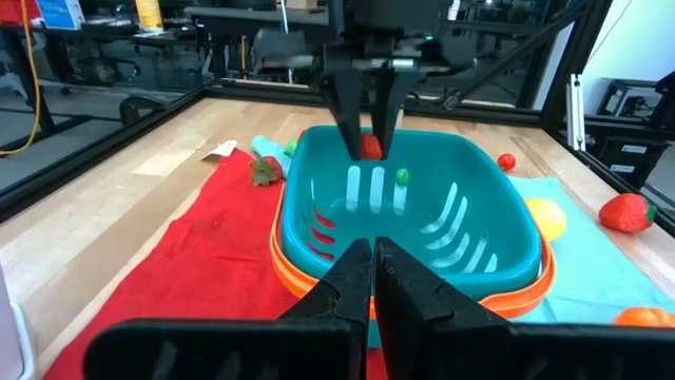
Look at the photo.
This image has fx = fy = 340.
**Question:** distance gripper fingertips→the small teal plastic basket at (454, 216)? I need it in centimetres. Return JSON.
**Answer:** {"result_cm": 24.3}

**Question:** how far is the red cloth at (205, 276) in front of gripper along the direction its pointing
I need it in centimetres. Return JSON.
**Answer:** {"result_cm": 14.1}

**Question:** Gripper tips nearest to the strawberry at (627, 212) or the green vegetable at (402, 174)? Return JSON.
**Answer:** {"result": "green vegetable"}

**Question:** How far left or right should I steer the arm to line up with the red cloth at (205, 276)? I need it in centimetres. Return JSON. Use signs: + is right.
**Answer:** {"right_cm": -12.1}

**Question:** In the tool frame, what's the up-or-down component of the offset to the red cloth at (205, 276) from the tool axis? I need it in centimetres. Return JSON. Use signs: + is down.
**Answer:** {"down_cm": 10.3}

